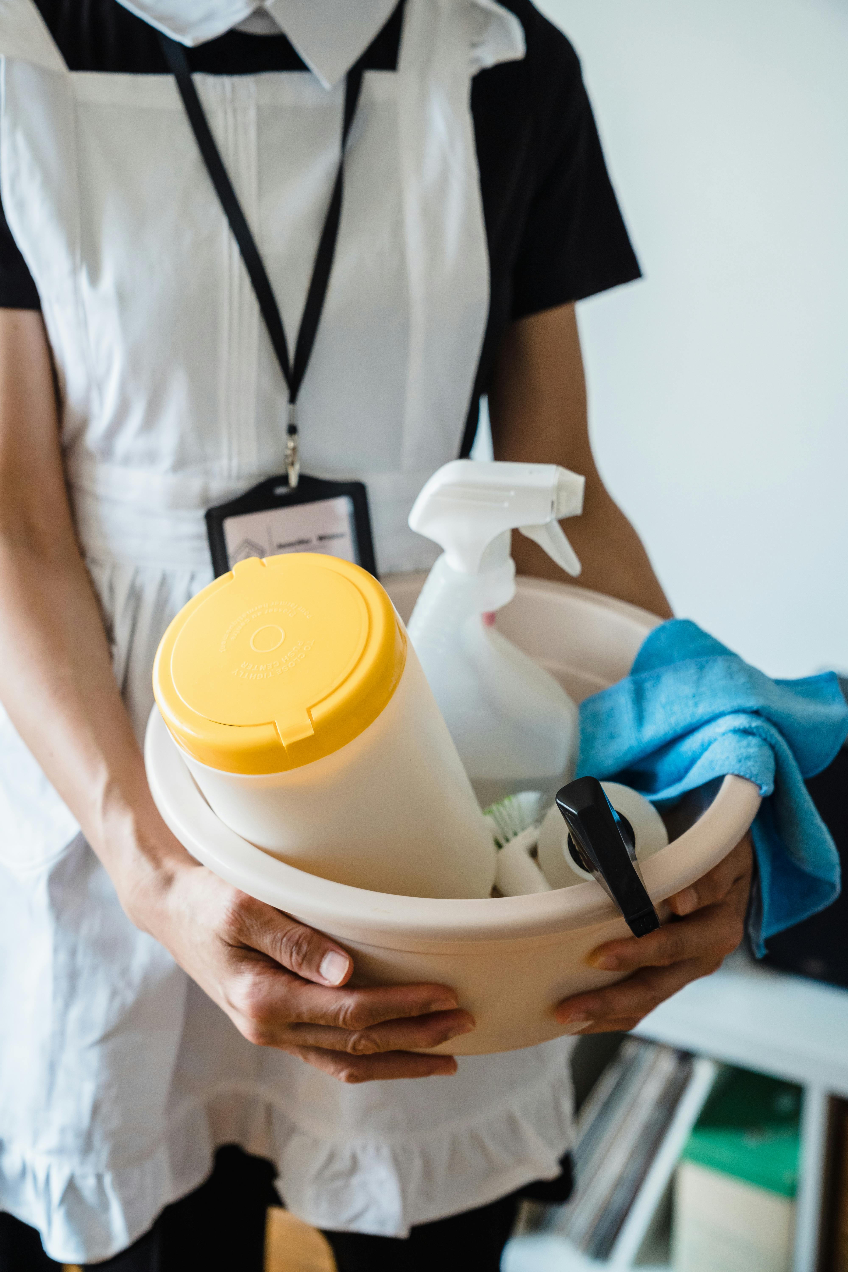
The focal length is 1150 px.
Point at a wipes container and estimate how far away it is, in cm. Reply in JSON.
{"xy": [322, 729], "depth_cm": 52.6}
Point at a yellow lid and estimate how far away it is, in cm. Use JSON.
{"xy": [277, 661], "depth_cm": 55.4}
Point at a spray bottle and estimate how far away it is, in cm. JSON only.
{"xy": [467, 637], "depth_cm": 66.9}
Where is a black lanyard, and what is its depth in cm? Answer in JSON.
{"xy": [251, 244], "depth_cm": 75.2}
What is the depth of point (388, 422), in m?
0.812
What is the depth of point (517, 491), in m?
0.627
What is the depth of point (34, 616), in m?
0.735
